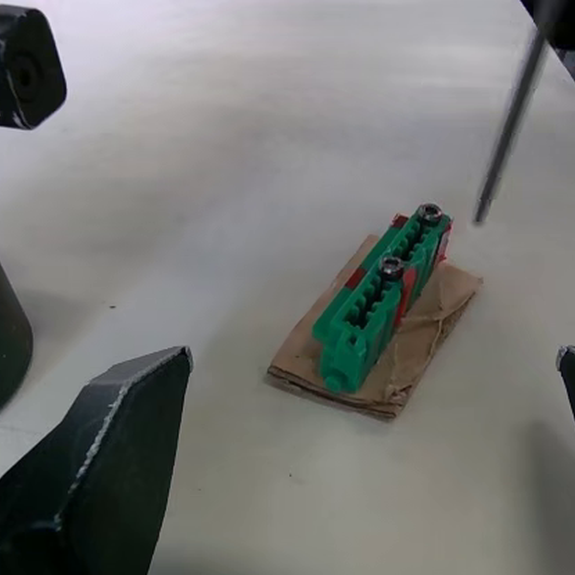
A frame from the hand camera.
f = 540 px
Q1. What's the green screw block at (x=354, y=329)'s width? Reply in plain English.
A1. Looks like 0.012 m.

